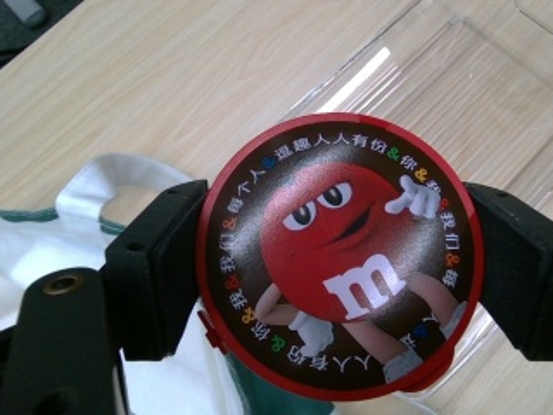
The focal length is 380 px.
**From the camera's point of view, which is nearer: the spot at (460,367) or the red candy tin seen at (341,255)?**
the red candy tin seen at (341,255)

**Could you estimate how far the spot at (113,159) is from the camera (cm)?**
24.8 cm

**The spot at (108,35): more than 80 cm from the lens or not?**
no

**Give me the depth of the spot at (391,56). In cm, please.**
30.5 cm

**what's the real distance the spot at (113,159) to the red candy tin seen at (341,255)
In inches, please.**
8.3 in

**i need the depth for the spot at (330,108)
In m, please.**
0.301 m

